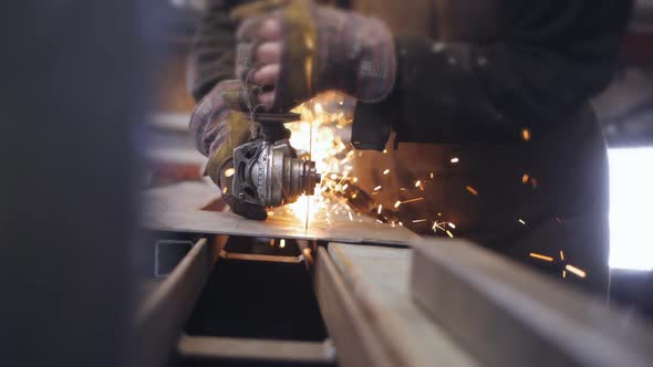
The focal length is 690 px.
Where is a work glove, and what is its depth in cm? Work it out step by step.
Pixel: (224, 142)
Edge pixels: (213, 88), (239, 215)
Apparent span = √((239 - 213)² + (215 - 88)²) = 130 px
Physical span ≈ 15.8 cm
Depth = focal length × physical span / apparent span = 690 × 15.8 / 130 = 83.9 cm
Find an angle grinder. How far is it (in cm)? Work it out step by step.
Pixel: (272, 166)
Edge pixels: (269, 113), (275, 206)
Apparent span = √((275 - 269)² + (206 - 113)²) = 93 px
Physical span ≈ 10.0 cm
Depth = focal length × physical span / apparent span = 690 × 10.0 / 93 = 74.2 cm
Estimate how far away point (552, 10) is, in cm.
63.7
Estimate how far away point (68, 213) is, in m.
0.427
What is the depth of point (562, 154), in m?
0.717
